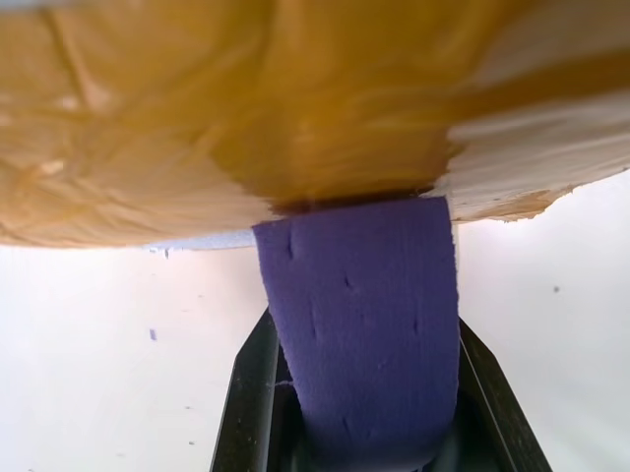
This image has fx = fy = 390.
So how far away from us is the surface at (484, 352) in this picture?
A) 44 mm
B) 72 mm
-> B
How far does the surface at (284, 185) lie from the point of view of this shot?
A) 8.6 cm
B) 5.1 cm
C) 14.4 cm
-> B
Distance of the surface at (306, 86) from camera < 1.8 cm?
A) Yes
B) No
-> B
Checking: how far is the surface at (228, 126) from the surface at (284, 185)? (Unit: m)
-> 0.013 m
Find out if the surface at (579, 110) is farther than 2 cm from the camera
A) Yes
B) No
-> A
